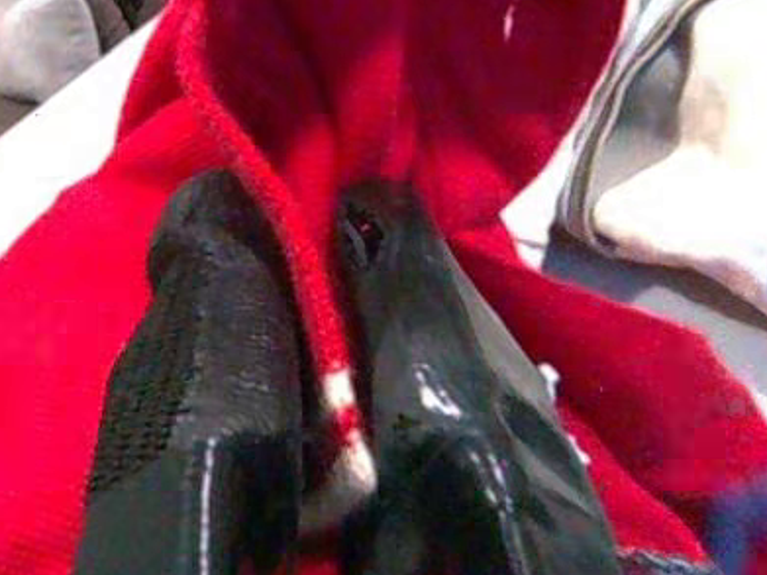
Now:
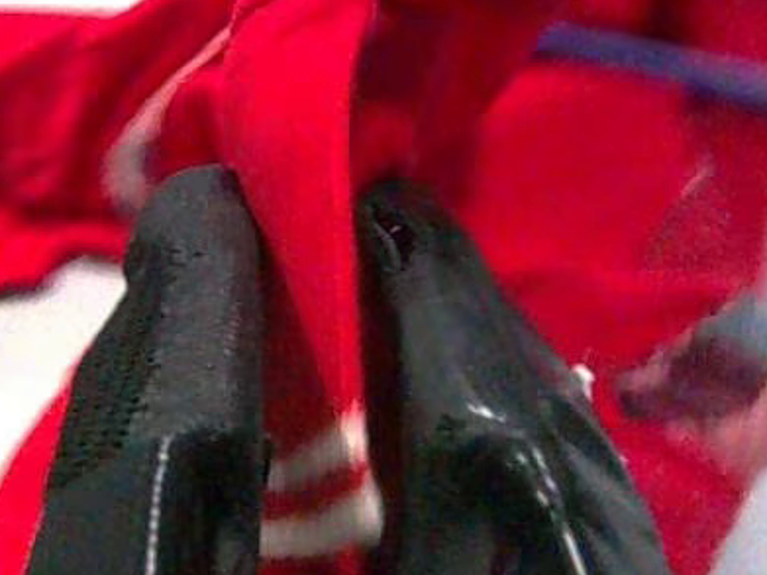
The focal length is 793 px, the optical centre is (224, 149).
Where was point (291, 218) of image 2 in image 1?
on the gripper
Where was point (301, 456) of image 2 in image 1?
on the gripper
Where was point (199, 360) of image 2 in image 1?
on the gripper
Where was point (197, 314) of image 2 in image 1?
on the gripper
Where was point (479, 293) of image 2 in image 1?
on the gripper
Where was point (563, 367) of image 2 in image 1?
on the gripper
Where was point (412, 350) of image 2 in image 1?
on the gripper
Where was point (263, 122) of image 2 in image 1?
moved
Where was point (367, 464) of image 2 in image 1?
on the gripper
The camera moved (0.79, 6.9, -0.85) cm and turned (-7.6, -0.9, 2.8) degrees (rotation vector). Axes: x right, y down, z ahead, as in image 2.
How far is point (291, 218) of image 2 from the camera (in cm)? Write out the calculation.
In image 1: it moves with the camera, so can't triangulate
Depth ≈ 7.3 cm
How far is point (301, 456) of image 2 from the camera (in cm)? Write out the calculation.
In image 1: it moves with the camera, so can't triangulate
Depth ≈ 7.1 cm
